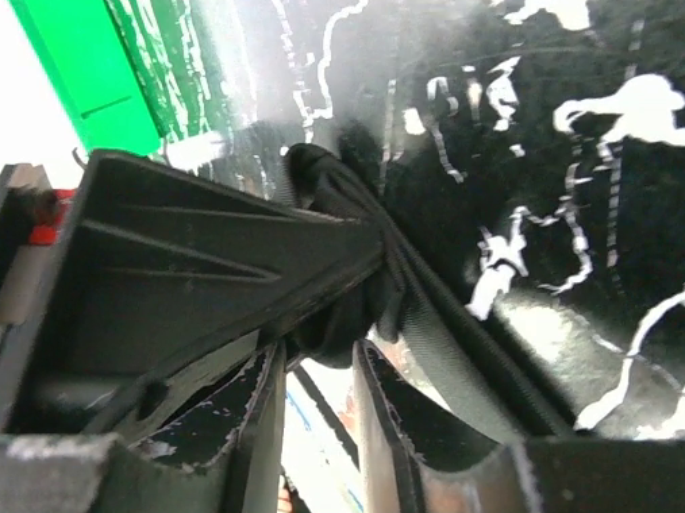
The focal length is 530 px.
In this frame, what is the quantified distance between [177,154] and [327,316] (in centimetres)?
30.0

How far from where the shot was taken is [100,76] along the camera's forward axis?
0.40 meters

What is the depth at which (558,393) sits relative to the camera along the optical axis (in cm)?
12.1

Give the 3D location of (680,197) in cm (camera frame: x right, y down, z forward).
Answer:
(4.8, -0.8, 7.6)

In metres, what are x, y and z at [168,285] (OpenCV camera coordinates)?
(-0.043, 0.007, 0.128)

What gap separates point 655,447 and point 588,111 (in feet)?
0.20

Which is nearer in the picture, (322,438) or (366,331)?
(366,331)

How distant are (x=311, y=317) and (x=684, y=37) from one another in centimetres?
11.2

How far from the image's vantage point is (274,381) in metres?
0.12

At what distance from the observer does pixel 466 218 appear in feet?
0.40

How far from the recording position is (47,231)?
12.9cm

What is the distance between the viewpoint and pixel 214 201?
142mm

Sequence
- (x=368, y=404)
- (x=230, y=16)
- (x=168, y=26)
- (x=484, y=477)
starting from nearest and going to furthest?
(x=484, y=477) < (x=368, y=404) < (x=230, y=16) < (x=168, y=26)

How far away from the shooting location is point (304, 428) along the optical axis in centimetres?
48.2

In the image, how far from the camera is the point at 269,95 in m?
0.19

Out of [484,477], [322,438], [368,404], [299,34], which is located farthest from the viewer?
[322,438]

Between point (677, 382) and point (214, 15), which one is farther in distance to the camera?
point (214, 15)

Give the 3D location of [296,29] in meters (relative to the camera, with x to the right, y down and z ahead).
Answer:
(-0.013, -0.065, 0.152)

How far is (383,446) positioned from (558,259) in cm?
4.9

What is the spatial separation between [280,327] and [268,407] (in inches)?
1.19

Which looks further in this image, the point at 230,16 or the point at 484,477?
the point at 230,16

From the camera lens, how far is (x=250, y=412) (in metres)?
0.09

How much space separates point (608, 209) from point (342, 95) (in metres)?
0.08
